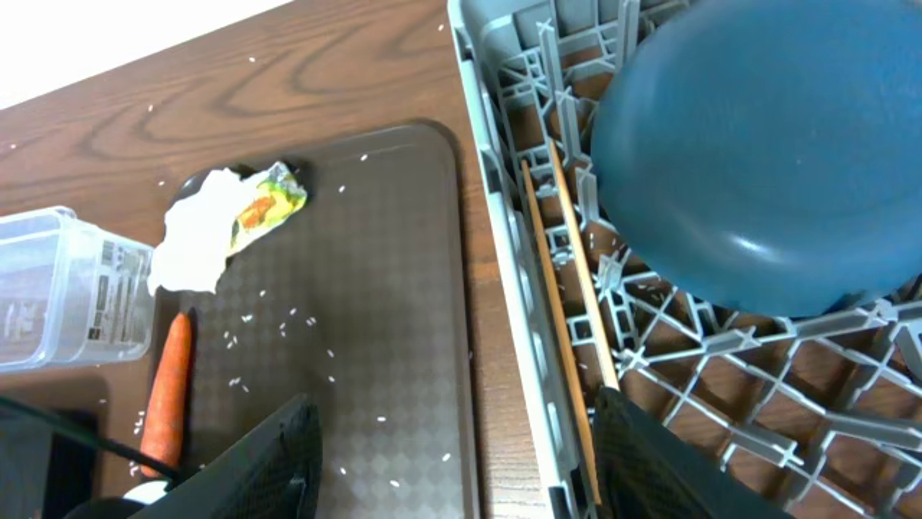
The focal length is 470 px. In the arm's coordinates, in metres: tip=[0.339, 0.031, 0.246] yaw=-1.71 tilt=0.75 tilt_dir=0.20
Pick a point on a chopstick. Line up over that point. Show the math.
Chopstick: at (571, 375)
Going straight down, the gripper lands at: (564, 401)
Gap right in the picture: about 0.007 m
Gap up in the picture: about 0.017 m
Picture right, in the arm's axes = (cos(yaw), sin(yaw)) = (cos(-1.71), sin(-1.71)) = (-0.139, -0.990)
Picture up, in the arm's axes = (-sin(yaw), cos(yaw)) = (0.990, -0.139)
Move = gap right * picture right + gap up * picture up = 0.007 * (-0.139, -0.990) + 0.017 * (0.990, -0.139) = (0.016, -0.009) m
New position = tip + move = (0.339, 0.031) + (0.016, -0.009) = (0.355, 0.022) m
Length of the move = sqrt(0.016^2 + (-0.009)^2) = 0.018 m
Already lined up (within 0.02 m)? 0.018 < 0.02, so yes
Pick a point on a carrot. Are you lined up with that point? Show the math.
Carrot: at (162, 440)
Going straight down, the gripper lands at: (564, 401)
Gap right in the picture: about -0.328 m
Gap up in the picture: about -0.035 m
Picture right, in the arm's axes = (cos(yaw), sin(yaw)) = (cos(-1.71), sin(-1.71)) = (-0.139, -0.990)
Picture up, in the arm's axes = (-sin(yaw), cos(yaw)) = (0.990, -0.139)
Move = gap right * picture right + gap up * picture up = -0.328 * (-0.139, -0.990) + (-0.035) * (0.990, -0.139) = (0.011, 0.330) m
New position = tip + move = (0.339, 0.031) + (0.011, 0.330) = (0.350, 0.361) m
Length of the move = sqrt(0.011^2 + 0.330^2) = 0.330 m
Lined up (within 0.02 m)? 0.330 >= 0.02, so no
